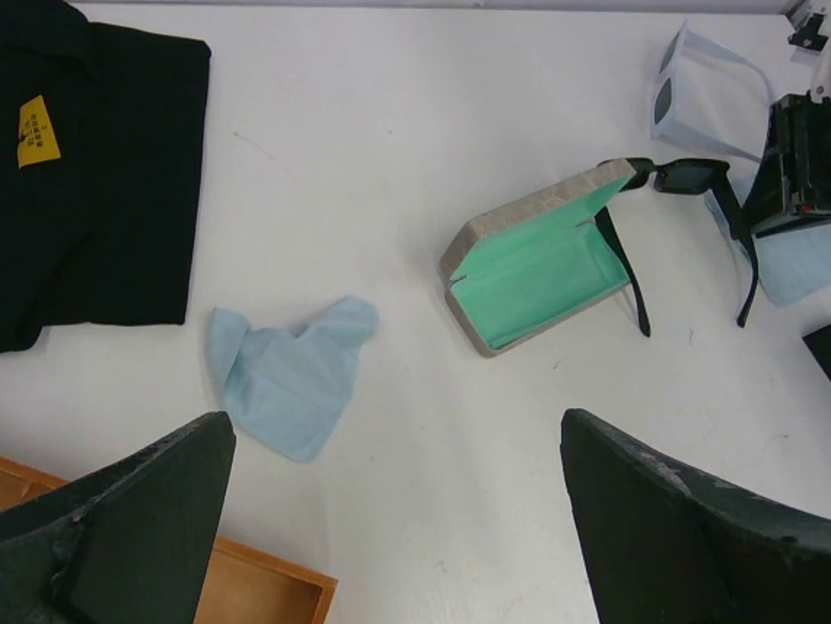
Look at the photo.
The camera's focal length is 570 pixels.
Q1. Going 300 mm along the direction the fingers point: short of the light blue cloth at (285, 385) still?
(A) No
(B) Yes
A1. A

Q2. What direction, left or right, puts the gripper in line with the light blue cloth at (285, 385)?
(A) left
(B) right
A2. A

